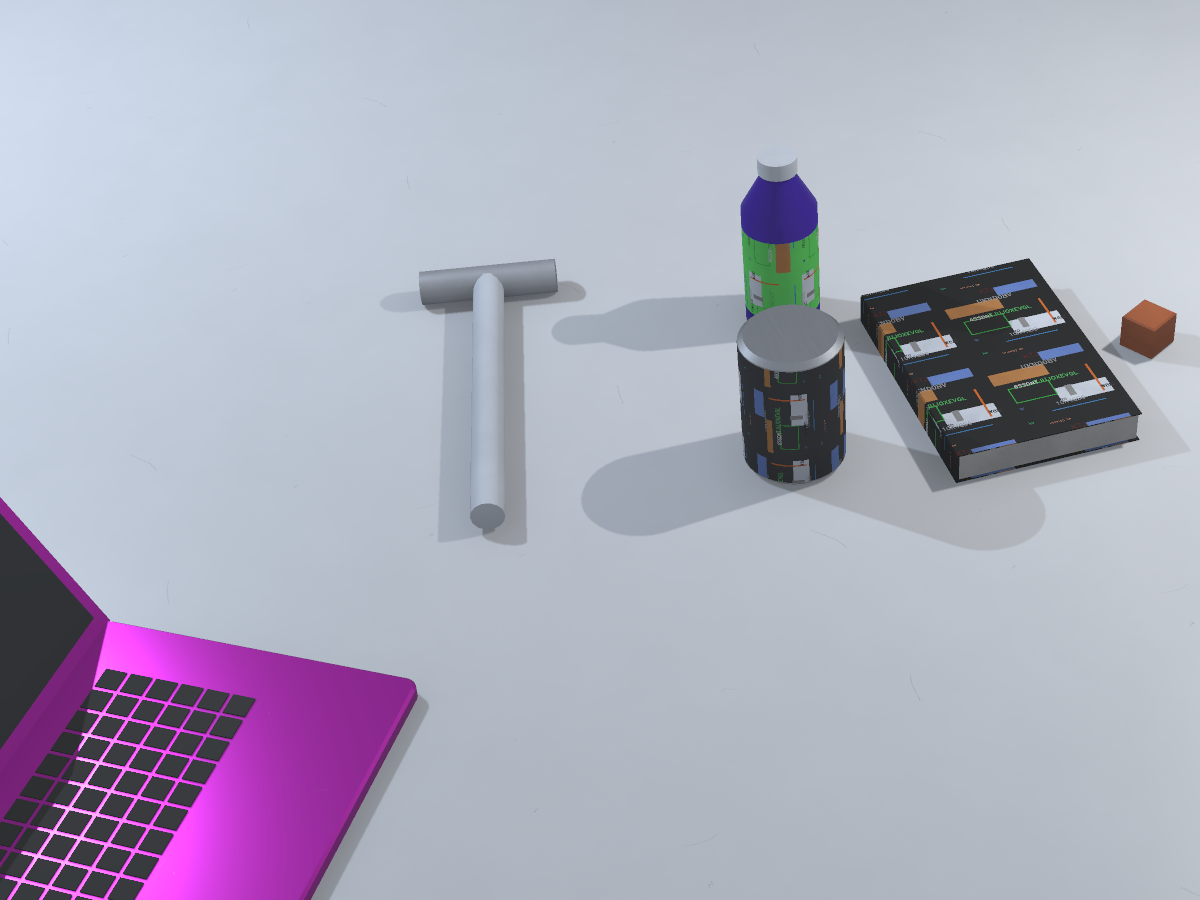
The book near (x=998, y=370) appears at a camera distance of 1.5 meters.
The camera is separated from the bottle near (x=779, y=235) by 1.5 meters.
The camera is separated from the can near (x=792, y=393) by 1.4 meters.
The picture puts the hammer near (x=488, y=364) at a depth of 1.5 meters.
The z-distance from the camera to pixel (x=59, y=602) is 1.4 meters.
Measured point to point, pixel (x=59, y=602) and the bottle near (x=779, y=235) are 0.6 meters apart.
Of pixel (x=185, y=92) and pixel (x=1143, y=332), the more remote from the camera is pixel (x=185, y=92).
